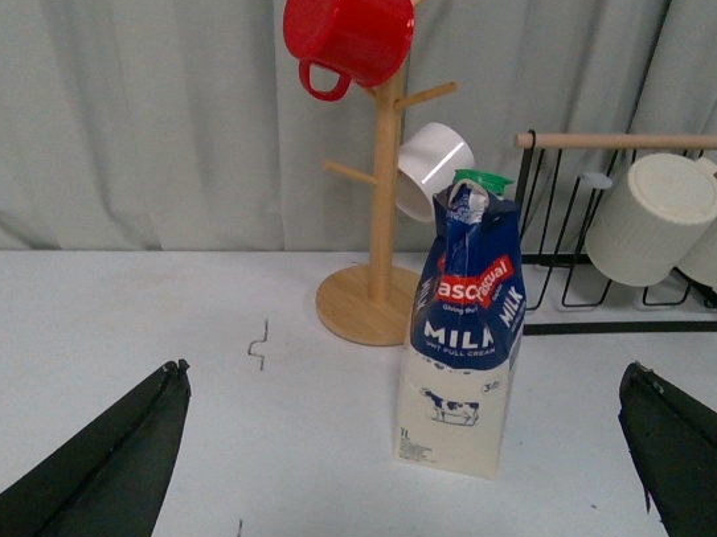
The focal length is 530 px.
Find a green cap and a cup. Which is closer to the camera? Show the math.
Green cap: at (492, 181), depth: about 30.1 cm
Cup: at (348, 23), depth: about 34.8 cm
Comparison: 30.1 < 34.8
Closer: green cap
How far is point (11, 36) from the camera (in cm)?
45.6
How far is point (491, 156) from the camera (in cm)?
54.8
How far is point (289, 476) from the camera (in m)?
0.373
